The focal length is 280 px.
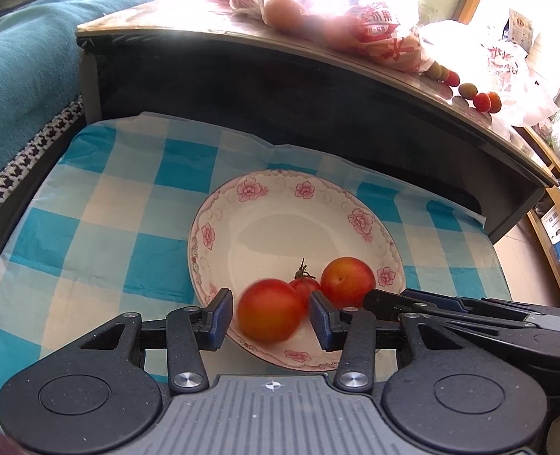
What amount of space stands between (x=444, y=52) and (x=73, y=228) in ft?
1.879

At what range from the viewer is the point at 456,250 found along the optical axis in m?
0.316

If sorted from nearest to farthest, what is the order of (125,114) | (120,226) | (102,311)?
(102,311), (120,226), (125,114)

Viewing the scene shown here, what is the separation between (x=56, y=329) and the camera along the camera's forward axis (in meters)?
0.147

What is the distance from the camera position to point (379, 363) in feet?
0.677

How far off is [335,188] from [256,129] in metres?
0.100

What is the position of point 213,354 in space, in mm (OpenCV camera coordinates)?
(-47, 91, 183)

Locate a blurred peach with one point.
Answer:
[271, 310]

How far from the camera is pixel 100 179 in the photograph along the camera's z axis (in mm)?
233

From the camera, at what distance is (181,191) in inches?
10.25

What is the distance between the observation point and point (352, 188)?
1.071 ft

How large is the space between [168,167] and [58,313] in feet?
0.582

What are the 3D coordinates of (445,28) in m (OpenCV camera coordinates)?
(0.325, -0.390, 0.372)

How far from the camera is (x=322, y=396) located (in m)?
0.054

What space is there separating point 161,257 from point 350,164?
0.217 meters

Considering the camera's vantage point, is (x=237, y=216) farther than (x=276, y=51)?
Yes

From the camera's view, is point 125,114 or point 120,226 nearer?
point 120,226

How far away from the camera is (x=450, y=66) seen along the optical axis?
32.2 cm
